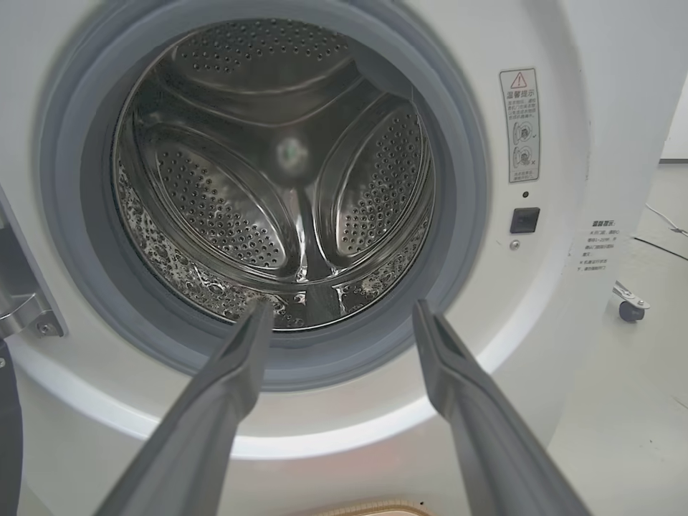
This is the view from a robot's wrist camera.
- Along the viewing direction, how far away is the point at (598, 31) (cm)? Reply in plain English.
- Estimated at 20.7 cm.
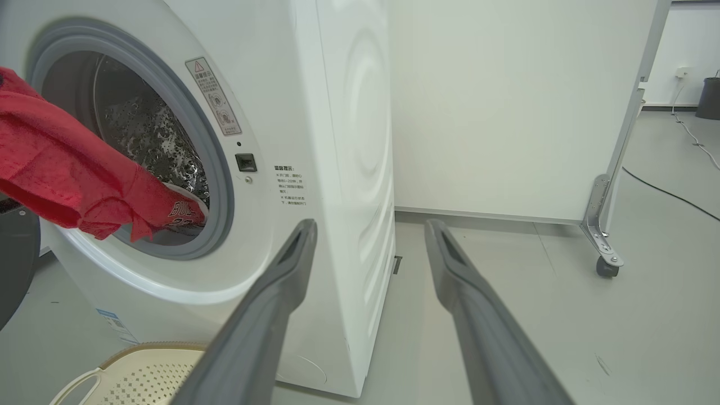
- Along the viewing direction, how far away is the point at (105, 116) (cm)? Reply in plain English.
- Estimated at 44.1 cm.
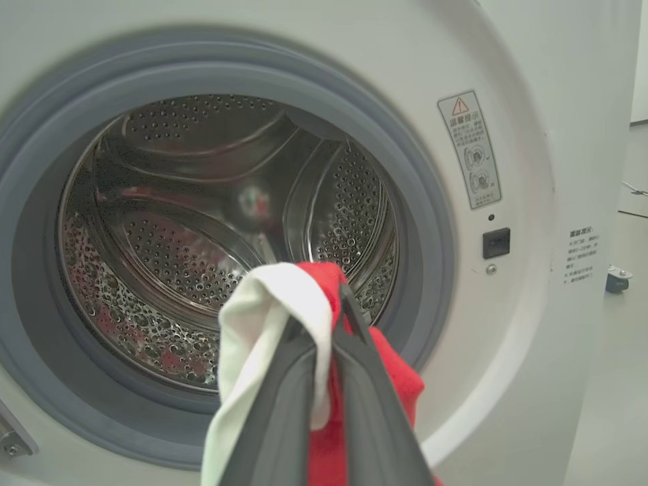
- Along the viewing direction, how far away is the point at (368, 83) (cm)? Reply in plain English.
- Estimated at 18.7 cm.
